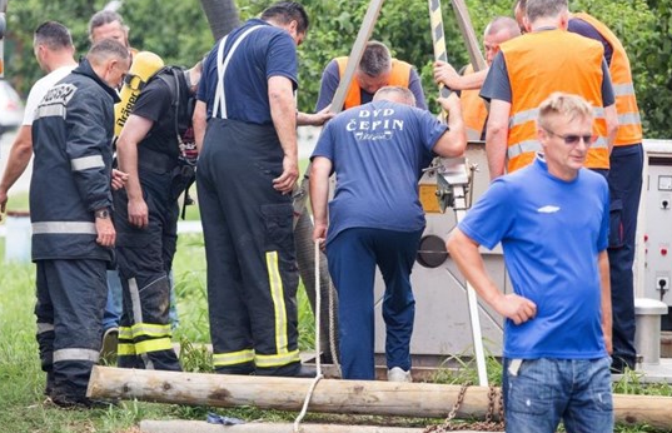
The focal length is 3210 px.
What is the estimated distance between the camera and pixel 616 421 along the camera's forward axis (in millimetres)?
14564

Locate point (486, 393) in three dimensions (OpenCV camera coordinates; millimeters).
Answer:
(699, 824, 14921)

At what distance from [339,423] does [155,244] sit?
2.27m

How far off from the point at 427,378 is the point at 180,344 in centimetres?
174

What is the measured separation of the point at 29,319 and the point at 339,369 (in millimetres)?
6000

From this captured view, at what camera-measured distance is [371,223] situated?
15.6 metres

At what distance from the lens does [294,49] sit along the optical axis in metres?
16.4

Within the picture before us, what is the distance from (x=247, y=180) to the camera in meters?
16.2

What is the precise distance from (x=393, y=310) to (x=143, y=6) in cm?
2752

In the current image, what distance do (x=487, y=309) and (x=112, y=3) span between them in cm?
2589

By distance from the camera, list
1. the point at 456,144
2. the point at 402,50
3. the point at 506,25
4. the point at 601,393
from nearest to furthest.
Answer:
the point at 601,393 → the point at 456,144 → the point at 506,25 → the point at 402,50

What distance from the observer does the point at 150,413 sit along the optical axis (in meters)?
15.7

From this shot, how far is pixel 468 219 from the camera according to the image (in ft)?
37.4

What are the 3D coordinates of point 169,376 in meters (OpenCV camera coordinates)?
(-0.80, 0.77, 15.45)

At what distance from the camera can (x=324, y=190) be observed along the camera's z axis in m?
16.1

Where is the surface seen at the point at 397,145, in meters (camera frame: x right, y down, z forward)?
(0.30, -0.35, 15.80)

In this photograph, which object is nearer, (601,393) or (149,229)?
(601,393)

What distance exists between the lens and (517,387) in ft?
37.1

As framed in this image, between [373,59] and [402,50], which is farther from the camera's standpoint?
[402,50]

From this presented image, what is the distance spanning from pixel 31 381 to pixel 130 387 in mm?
2092

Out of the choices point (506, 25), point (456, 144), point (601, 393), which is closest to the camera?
point (601, 393)

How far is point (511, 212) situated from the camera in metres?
11.3

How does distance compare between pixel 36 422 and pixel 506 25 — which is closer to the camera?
pixel 36 422
